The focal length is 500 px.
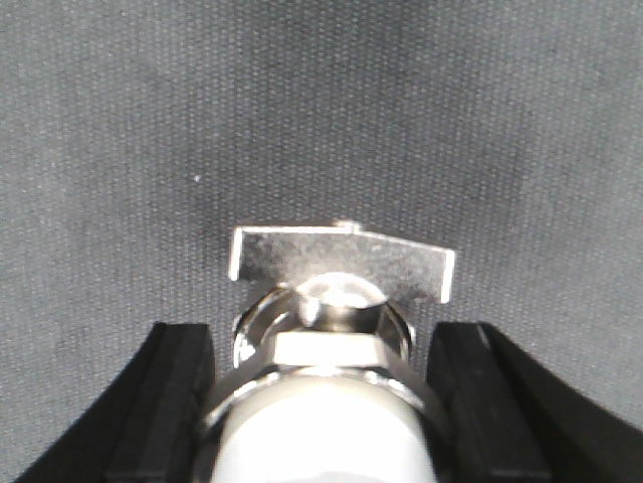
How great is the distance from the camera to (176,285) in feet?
0.54

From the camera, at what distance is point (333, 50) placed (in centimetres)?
14.8

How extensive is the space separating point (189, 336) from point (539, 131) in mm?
118

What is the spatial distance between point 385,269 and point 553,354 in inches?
3.79

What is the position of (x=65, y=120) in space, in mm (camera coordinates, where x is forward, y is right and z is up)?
(153, -78, 32)

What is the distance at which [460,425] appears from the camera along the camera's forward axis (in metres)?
0.09

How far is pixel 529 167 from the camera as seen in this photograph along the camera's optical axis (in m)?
0.15

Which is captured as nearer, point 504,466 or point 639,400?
point 504,466

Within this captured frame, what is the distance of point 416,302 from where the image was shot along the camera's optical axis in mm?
159

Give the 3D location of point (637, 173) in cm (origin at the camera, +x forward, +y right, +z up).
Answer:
(15.5, 9.8, 1.6)

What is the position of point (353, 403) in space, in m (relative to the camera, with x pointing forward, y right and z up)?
(0.083, 0.005, -0.030)

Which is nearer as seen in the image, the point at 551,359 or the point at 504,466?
the point at 504,466

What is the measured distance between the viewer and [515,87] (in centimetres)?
15.0

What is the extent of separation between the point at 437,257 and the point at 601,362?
0.330 feet

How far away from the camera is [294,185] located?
15.7 cm

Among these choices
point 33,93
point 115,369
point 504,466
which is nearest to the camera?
point 504,466

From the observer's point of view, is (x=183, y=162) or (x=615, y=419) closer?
(x=615, y=419)

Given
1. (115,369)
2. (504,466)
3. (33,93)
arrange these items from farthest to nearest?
1. (115,369)
2. (33,93)
3. (504,466)

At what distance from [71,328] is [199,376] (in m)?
0.10

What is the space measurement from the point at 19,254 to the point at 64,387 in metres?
0.05

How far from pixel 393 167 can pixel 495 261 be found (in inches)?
1.81

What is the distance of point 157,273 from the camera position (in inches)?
6.45

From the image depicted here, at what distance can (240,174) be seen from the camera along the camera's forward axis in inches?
6.15
